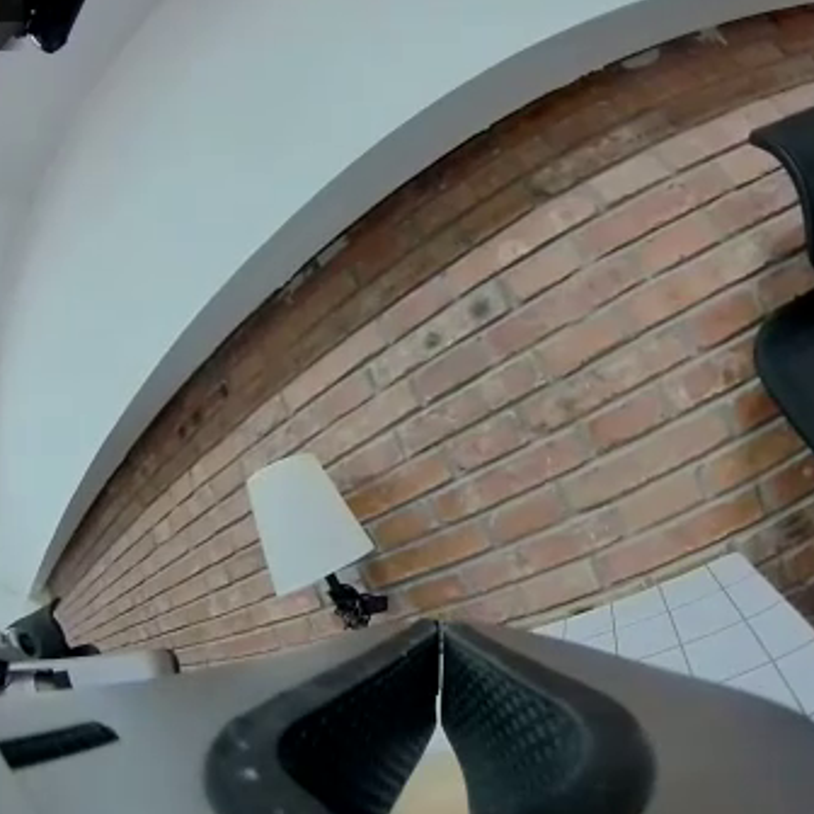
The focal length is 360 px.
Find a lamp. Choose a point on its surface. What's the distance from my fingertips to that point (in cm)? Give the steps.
Where the fingertips would meet: at (415, 619), depth ≈ 10.7 cm
Lamp: at (308, 531), depth ≈ 47.6 cm
Forward = object depth - fingertip depth = 47.6 - 10.7 = 36.9 cm
Right of the fingertips ≈ -16.9 cm
Down from the fingertips ≈ 6.2 cm
Total distance = sqrt(forward^2 + right^2 + down^2) = sqrt(36.9^2 + (-16.9)^2 + 6.2^2) = 41.1 cm
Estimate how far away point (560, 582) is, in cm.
50.1
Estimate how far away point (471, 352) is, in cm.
52.1
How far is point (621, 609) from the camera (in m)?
0.423
